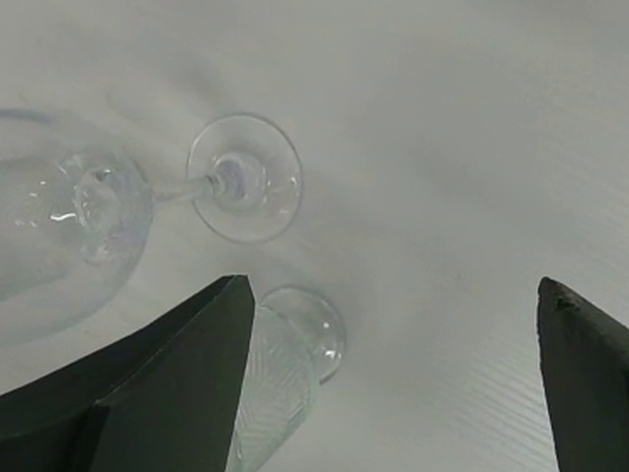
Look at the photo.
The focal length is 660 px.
Operator: Check if the spot at pixel (351, 385) is closer to camera than the spot at pixel (611, 218).
[a] Yes [b] No
Robot: b
Operator: From this vantage point, how far off is the spot at pixel (474, 332)?
[a] 20.4cm [b] 8.6cm [c] 31.5cm [d] 13.2cm
Robot: c
Operator: Is the spot at pixel (59, 112) or is the spot at pixel (253, 42) the farther one from the camera?
[a] the spot at pixel (59, 112) [b] the spot at pixel (253, 42)
Robot: a
